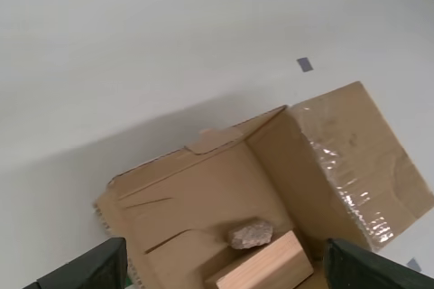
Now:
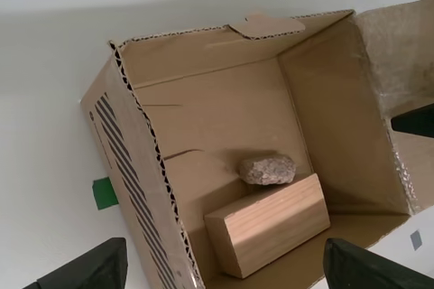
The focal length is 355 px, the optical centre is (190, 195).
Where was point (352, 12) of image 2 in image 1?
[285, 107]
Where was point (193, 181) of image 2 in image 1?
[190, 255]
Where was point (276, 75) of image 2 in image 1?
[247, 155]
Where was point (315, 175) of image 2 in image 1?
[290, 232]
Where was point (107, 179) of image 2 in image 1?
hidden
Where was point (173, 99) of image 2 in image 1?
[164, 194]
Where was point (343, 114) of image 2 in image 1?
[302, 179]
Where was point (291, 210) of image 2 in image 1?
[274, 265]
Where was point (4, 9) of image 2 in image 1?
[34, 160]
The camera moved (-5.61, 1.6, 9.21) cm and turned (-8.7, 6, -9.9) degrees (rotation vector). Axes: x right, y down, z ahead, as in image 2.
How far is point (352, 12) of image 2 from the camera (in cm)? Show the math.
In image 1: (285, 107)
Lens distortion: small
Corrected for the turn = (285, 107) rotated by (8.7, -6, 9.9) degrees = (268, 66)
Parallax in x = 268 - 352 = -84 px
Pixels from centre = 268 - 190 = 78 px
Depth = (focal length × move right - pixels from centre × move ahead) / parallax = (355 × (-5.61) - 78 × 9.21) / (-84) = (-1991.55 - 718.38) / (-84) = -2709.93 / (-84) = 32.3 cm
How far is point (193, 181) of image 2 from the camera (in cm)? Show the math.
In image 1: (190, 255)
Lens distortion: small
Corrected for the turn = (190, 255) rotated by (8.7, -6, 9.9) degrees = (147, 197)
Parallax in x = 147 - 193 = -46 px
Pixels from centre = 147 - 190 = -43 px
Depth = (focal length × move right - pixels from centre × move ahead) / parallax = (355 × (-5.61) - (-43) × 9.21) / (-46) = (-1991.55 - (-396.03)) / (-46) = -1595.52 / (-46) = 34.7 cm
